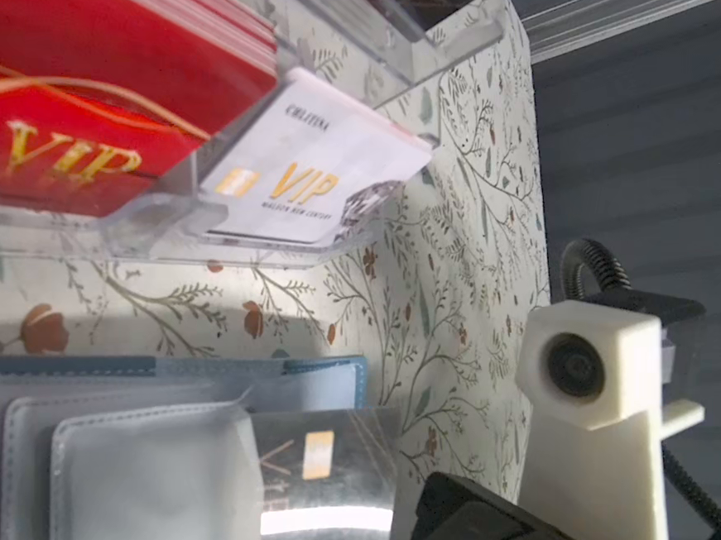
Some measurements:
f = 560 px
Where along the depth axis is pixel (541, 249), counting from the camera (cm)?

It's about 68.6 centimeters away.

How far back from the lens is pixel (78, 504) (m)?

About 0.089 meters from the camera.

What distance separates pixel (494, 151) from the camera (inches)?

Roughly 20.6 inches from the viewpoint.

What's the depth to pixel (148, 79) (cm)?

About 9.0 centimeters from the camera.

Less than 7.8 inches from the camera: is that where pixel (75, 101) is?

yes

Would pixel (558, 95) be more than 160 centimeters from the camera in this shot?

no

